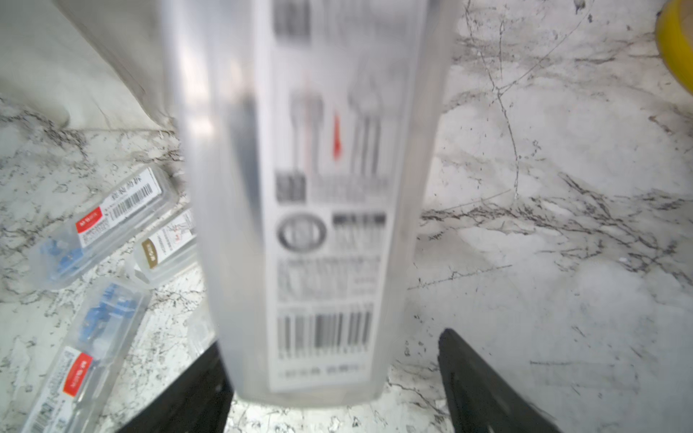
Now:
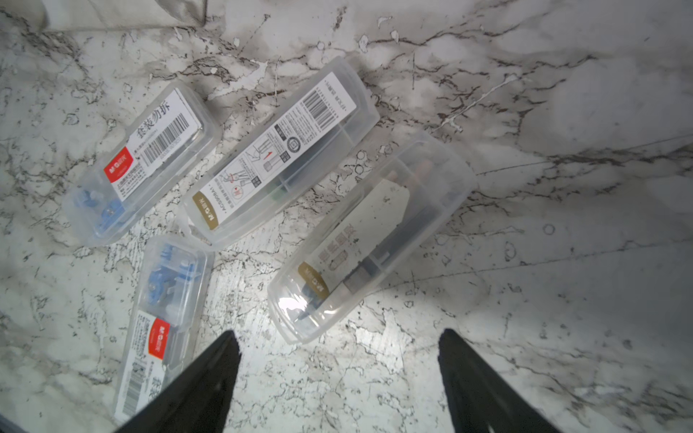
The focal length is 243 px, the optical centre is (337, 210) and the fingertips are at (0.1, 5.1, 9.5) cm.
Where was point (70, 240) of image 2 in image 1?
[22, 288]
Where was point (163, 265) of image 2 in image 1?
[103, 301]
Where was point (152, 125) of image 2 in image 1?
[124, 191]
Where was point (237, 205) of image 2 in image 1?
[175, 248]
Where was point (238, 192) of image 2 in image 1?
[178, 239]
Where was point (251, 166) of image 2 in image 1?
[191, 219]
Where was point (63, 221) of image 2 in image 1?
[22, 270]
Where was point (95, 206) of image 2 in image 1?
[57, 255]
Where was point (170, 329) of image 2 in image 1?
[91, 363]
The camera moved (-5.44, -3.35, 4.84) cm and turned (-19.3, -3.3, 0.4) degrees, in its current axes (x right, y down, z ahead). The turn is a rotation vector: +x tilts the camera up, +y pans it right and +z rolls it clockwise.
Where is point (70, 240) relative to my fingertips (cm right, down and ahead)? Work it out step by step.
Match in image 1: (22, 288)
Lens distortion: small, but non-square pixels can throw off triangulation
Estimated depth ≈ 19.4 cm
Right of the camera ≈ -21.5 cm
Down from the camera ≈ 2.3 cm
From the fingertips = (right, down, depth) − fingertips = (-21.5, 2.3, 19.4) − (0.1, 5.1, 9.5) = (-21.6, -2.8, 9.9) cm
Between the fingers? no
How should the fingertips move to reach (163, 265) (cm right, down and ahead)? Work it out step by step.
Match in image 1: (103, 301)
Lens distortion: small
Without the rotation = (103, 301) rotated by (19.3, 3.3, -0.4) degrees = (142, 214)
Disparity in y = 214 − 265 = -51 px
Pixels from centre = 214 − 210 = 4 px
Depth = (focal length × move down − pixels from centre × move ahead) / disparity = (243 × (-3.35) − 4 × 4.84) / (-51) = (-814.05 − 19.36) / (-51) = -833.41 / (-51) = 16.3 cm
Right of the camera ≈ -11.7 cm
Down from the camera ≈ 3.4 cm
From the fingertips = (right, down, depth) − fingertips = (-11.7, 3.4, 16.3) − (0.1, 5.1, 9.5) = (-11.8, -1.7, 6.8) cm
Between the fingers? no
